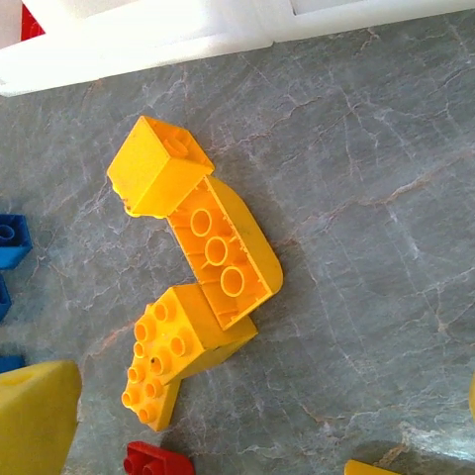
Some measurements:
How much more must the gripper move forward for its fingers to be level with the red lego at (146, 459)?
0.064 m along the approach axis.
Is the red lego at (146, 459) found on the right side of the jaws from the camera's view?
no
